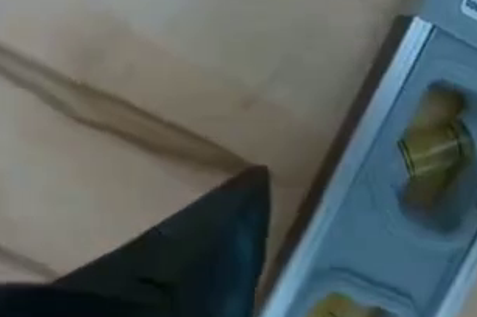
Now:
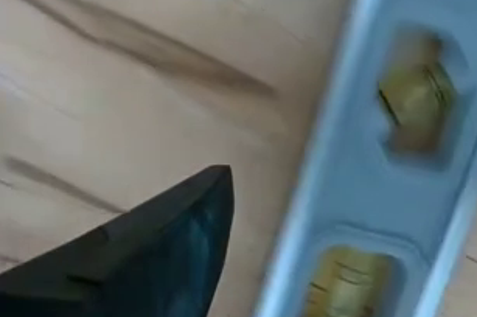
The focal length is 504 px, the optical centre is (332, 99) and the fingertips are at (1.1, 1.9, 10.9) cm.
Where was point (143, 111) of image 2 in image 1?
[133, 194]
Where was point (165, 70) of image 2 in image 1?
[159, 154]
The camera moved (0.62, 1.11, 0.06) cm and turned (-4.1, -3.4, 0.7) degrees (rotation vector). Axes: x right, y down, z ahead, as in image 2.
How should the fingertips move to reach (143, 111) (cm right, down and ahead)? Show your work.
Match in image 1: (133, 194)
Lens distortion: small
Corrected for the turn = (133, 194) rotated by (4.1, 3.4, -0.7) degrees = (170, 158)
Shift in y = 158 - 111 = 47 px
Pixels from centre = 158 - 99 = 59 px
Depth = (focal length * move down - pixels from centre * move ahead) / shift = (504 * 1.11 - 59 * 0.06) / 47 = (559.44 - 3.54) / 47 = 555.9 / 47 = 11.8 cm
Right of the camera = (x - centre x) * depth / focal length = (143 - 332) * 11.8 / 504 = -4.4 cm
Down from the camera = (y - centre y) * depth / focal length = (111 - 99) * 11.8 / 504 = 0.3 cm
Offset = (right, down, depth) - fingertips = (-4.4, 0.3, 11.8) - (1.1, 1.9, 10.9) = (-5.5, -1.6, 0.9) cm
Is that point where the fingertips would close? no
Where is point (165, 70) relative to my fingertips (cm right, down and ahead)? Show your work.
Match in image 1: (159, 154)
Lens distortion: small
Corrected for the turn = (159, 154) rotated by (4.1, 3.4, -0.7) degrees = (193, 119)
Shift in y = 119 - 70 = 49 px
Pixels from centre = 119 - 99 = 20 px
Depth = (focal length * move down - pixels from centre * move ahead) / shift = (504 * 1.11 - 20 * 0.06) / 49 = (559.44 - 1.2) / 49 = 558.24 / 49 = 11.4 cm
Right of the camera = (x - centre x) * depth / focal length = (165 - 332) * 11.4 / 504 = -3.8 cm
Down from the camera = (y - centre y) * depth / focal length = (70 - 99) * 11.4 / 504 = -0.7 cm
Offset = (right, down, depth) - fingertips = (-3.8, -0.7, 11.4) - (1.1, 1.9, 10.9) = (-4.9, -2.6, 0.5) cm
Is that point where the fingertips would close? no
